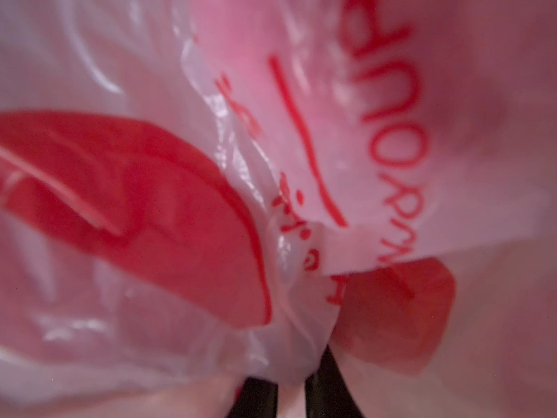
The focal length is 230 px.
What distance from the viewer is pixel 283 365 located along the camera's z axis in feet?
0.244

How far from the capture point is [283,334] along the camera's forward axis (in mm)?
84

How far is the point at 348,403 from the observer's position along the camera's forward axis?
0.193ft

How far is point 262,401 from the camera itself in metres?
0.060

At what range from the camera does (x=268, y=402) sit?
0.060 metres

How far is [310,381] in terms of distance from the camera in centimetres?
7.5
